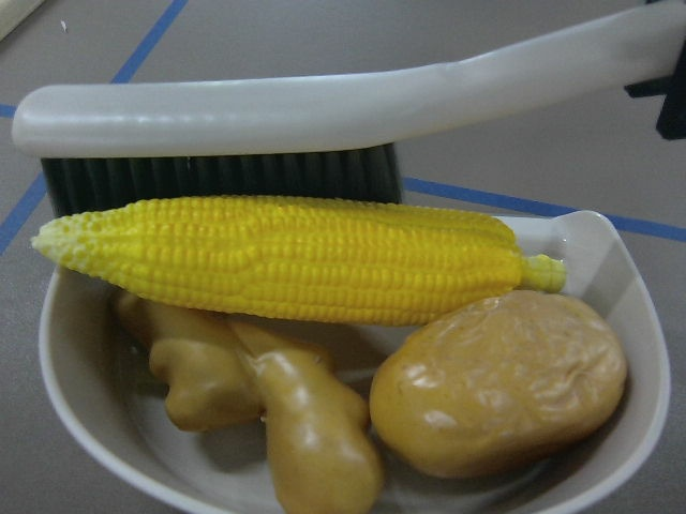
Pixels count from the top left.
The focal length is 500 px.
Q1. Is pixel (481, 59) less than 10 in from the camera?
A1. Yes.

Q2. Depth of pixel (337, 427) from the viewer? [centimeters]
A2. ~16.3 cm.

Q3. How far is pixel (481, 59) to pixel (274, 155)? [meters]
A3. ~0.081 m.

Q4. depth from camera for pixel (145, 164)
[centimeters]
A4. ~18.0 cm.

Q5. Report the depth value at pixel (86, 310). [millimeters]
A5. ~190 mm.

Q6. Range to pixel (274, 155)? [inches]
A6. ~7.4 in.

